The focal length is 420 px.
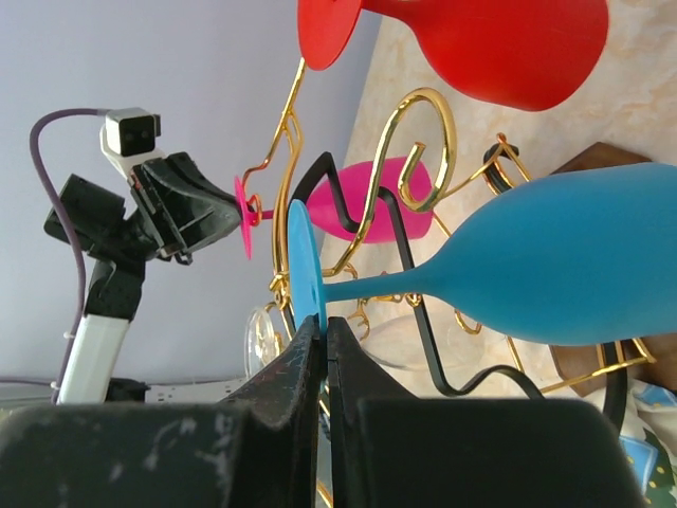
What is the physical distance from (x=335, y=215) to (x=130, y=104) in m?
0.535

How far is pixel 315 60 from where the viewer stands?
0.226 metres

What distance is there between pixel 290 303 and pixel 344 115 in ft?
2.159

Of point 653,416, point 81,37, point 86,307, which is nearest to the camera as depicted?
point 653,416

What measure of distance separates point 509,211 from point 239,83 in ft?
2.311

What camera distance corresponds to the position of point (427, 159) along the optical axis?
0.590 metres

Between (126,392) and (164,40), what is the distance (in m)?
0.577

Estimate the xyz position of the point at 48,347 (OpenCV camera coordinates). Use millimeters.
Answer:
(-618, 192, 873)

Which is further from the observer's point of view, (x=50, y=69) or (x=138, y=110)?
(x=50, y=69)

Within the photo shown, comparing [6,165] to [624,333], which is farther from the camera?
[6,165]

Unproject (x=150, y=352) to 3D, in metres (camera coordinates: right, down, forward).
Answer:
(-0.444, 0.226, 0.976)

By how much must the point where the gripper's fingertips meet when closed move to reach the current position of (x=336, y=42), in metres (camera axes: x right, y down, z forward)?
(0.003, -0.129, 0.061)

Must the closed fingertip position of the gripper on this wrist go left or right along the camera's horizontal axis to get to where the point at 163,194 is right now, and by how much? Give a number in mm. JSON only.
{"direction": "left", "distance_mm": 174}

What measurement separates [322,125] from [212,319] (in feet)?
1.709

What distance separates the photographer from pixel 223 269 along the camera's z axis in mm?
938

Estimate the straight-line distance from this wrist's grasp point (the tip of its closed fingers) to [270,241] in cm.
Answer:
81.4

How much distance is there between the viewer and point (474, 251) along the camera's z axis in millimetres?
169

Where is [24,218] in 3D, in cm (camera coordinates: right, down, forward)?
(-56.5, -7.0, 73.7)

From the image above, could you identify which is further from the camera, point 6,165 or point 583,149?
point 6,165

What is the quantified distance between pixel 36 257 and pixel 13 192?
0.133m

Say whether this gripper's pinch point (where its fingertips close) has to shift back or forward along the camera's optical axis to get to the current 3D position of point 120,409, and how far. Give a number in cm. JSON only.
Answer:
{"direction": "back", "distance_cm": 11.6}

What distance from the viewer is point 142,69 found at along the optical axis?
2.268 feet

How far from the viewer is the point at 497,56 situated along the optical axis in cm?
24.1

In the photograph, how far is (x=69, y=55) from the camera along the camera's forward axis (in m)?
0.647

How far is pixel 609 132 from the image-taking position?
0.359m

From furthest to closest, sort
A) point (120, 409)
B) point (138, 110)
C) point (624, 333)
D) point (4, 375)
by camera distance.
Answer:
point (4, 375)
point (138, 110)
point (624, 333)
point (120, 409)

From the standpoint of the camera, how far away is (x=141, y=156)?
0.437 meters
